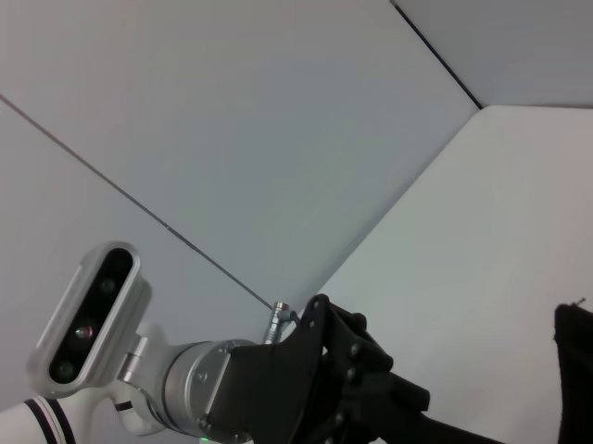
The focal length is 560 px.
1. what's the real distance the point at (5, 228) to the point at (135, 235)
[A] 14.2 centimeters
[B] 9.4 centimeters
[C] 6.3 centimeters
[A] 14.2 centimeters
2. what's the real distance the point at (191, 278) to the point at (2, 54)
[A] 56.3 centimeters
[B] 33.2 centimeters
[B] 33.2 centimeters
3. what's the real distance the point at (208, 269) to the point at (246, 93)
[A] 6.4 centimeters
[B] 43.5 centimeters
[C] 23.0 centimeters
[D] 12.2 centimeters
[C] 23.0 centimeters
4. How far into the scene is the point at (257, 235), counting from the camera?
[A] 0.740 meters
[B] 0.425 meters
[A] 0.740 meters
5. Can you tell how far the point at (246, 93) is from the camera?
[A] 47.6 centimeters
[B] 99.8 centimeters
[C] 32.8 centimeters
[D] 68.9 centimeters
[D] 68.9 centimeters
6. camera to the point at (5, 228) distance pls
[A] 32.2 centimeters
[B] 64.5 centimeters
[B] 64.5 centimeters
